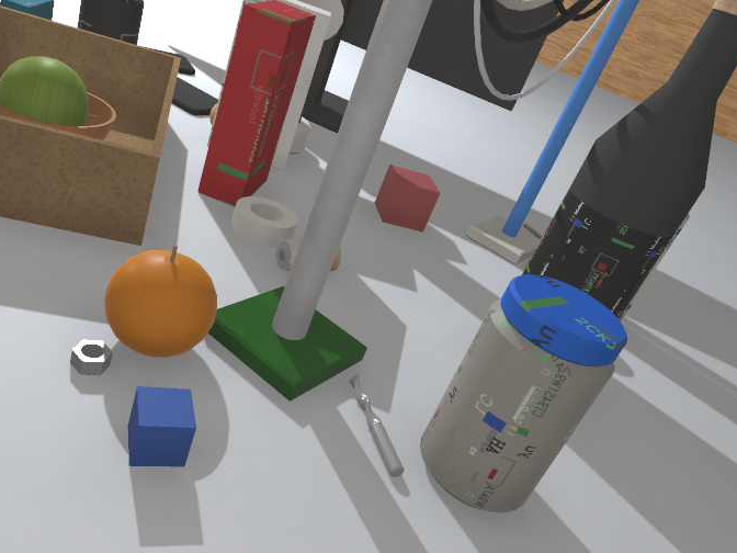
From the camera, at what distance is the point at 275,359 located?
0.409 metres

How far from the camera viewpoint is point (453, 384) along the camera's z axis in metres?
0.379

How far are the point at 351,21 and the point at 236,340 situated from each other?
2.239 ft

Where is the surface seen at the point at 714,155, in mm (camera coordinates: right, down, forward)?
(1092, -384, 2145)

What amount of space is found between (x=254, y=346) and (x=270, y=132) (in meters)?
0.274

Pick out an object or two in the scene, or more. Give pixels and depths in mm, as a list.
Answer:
- bottle [646, 169]: 425 mm
- nut [91, 357]: 371 mm
- jar [520, 392]: 340 mm
- box [254, 99]: 564 mm

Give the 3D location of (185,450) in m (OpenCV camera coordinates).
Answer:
(-0.093, 0.088, 0.323)

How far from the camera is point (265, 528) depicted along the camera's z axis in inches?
12.46

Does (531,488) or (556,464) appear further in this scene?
(556,464)

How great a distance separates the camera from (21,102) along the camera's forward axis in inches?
19.96

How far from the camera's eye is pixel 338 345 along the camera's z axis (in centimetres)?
44.8

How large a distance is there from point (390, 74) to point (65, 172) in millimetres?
253

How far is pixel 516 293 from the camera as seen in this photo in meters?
0.345

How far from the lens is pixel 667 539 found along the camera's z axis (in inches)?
16.64

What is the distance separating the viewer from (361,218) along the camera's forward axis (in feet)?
2.279

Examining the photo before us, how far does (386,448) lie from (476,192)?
593 millimetres

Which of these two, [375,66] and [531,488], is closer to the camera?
[375,66]

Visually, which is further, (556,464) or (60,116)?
(60,116)
